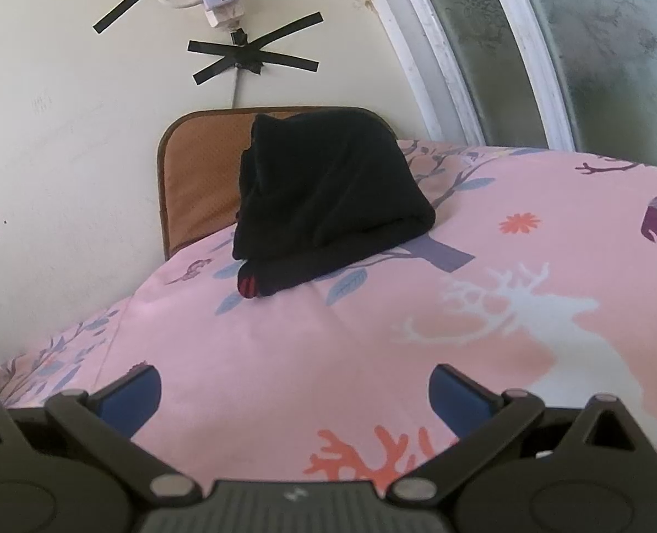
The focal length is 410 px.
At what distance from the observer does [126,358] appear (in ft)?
1.262

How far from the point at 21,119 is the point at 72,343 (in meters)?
0.348

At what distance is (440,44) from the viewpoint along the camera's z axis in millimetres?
570

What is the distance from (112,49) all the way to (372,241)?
481mm

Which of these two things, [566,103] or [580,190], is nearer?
[580,190]

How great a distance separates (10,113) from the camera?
1.433 ft

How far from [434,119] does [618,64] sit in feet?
1.240

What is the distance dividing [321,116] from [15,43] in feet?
1.600

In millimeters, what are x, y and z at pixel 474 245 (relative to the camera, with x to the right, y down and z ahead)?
(106, -16, 280)

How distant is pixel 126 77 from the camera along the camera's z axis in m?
0.499

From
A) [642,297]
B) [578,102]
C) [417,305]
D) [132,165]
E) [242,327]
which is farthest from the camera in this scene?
[132,165]

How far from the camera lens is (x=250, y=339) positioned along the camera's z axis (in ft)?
0.984

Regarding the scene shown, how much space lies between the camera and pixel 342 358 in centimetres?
23.9

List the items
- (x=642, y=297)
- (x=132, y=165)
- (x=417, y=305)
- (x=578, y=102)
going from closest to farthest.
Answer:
(x=642, y=297), (x=417, y=305), (x=578, y=102), (x=132, y=165)

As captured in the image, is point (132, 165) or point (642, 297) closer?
point (642, 297)

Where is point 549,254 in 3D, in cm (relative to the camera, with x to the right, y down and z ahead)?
(14.2, -0.8, 23.4)

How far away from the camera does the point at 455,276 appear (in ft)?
0.855

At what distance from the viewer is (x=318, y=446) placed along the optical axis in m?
0.189

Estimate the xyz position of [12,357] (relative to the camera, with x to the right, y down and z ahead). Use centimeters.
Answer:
(-56.2, 16.2, 55.5)

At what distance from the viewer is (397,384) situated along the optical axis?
20.4 centimetres

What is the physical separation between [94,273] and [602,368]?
0.659 meters

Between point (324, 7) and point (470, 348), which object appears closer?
point (470, 348)

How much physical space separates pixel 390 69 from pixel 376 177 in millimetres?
406
